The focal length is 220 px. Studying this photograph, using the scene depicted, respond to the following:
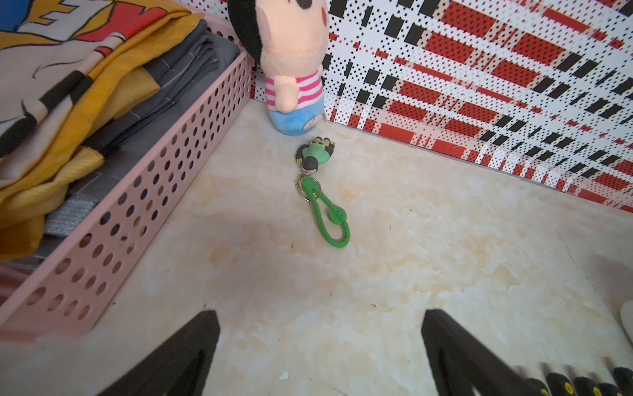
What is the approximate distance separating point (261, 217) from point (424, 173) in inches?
10.74

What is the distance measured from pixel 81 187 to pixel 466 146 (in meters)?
0.56

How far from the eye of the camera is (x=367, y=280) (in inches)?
9.46

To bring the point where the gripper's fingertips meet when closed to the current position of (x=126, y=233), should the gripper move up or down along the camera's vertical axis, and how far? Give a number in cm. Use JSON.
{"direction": "up", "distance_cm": 2.4}

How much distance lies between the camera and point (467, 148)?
45.6 cm

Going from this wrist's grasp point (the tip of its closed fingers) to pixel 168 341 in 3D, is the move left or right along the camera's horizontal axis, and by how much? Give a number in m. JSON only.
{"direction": "left", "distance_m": 0.051}

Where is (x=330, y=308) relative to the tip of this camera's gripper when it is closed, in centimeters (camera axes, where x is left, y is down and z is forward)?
(-1.0, 5.1, 11.9)

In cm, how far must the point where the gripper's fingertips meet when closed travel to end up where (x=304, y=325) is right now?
12.2

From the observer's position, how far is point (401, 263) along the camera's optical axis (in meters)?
0.26

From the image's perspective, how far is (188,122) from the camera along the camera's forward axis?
7.71 inches

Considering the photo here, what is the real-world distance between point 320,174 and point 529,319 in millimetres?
304

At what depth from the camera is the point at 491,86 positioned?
1.181 ft

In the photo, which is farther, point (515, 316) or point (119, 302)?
point (515, 316)

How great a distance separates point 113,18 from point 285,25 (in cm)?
15.9

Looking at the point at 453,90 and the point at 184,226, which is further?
the point at 453,90

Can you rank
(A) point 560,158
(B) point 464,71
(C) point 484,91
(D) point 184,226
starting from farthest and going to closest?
1. (A) point 560,158
2. (C) point 484,91
3. (B) point 464,71
4. (D) point 184,226

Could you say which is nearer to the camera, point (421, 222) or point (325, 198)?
point (325, 198)

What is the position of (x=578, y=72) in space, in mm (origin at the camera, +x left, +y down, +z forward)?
(-389, -174, 333)

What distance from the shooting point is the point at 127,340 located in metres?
0.16

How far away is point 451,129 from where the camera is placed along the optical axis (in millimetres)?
427

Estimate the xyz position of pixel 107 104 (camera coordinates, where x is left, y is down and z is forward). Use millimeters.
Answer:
(156, -62, 163)

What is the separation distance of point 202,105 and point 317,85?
14.4 cm

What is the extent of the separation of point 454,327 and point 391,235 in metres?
0.20

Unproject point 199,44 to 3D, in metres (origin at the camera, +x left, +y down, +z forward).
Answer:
(0.133, -0.155, 0.244)

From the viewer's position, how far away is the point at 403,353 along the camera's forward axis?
21.0cm

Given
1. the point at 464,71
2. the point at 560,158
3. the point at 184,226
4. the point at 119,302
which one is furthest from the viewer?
the point at 560,158

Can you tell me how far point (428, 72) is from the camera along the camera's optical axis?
1.146 feet
